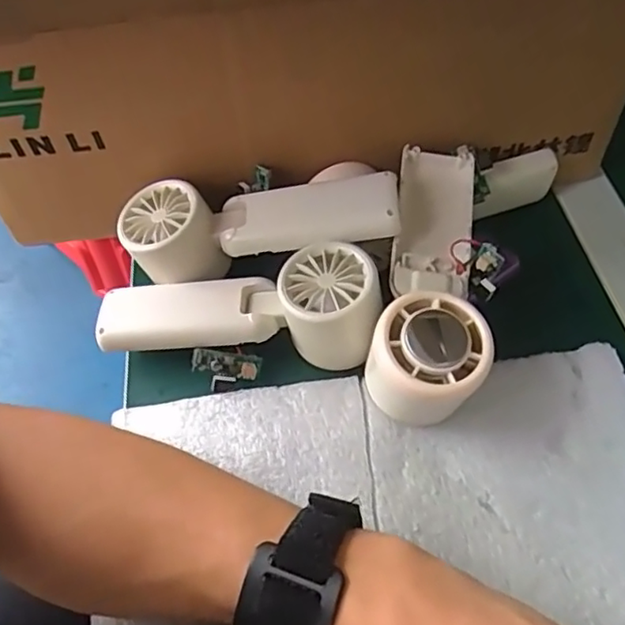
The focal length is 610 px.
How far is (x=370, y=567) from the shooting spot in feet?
0.747

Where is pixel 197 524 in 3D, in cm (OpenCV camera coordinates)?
(-4.7, 8.6, 24.9)

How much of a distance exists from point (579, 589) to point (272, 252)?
22.5 centimetres

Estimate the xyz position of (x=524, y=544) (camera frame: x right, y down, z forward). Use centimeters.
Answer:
(9.9, 10.9, 29.3)

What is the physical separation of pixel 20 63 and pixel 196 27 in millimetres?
95

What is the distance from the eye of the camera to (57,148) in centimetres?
35.0

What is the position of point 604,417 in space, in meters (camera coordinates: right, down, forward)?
(0.151, 0.054, 0.323)

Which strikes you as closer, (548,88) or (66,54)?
(66,54)

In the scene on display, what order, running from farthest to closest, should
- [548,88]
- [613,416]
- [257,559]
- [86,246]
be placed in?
[86,246] > [548,88] > [613,416] > [257,559]

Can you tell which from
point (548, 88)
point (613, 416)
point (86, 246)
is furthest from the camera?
point (86, 246)

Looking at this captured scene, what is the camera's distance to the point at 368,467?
0.316 metres

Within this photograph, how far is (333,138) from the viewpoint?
1.223ft

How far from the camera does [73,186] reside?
0.369 meters

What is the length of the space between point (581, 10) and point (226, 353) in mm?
265

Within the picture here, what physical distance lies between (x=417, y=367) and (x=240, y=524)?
0.107 metres

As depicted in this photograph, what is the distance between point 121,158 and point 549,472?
0.966 ft

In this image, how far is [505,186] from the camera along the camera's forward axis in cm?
39.5

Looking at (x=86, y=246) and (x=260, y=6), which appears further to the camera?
(x=86, y=246)

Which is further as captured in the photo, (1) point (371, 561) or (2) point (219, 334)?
(2) point (219, 334)

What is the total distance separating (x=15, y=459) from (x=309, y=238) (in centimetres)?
18.5

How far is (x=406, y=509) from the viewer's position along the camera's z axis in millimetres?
304

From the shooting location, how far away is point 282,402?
1.111 ft

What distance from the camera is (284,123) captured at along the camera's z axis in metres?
0.354
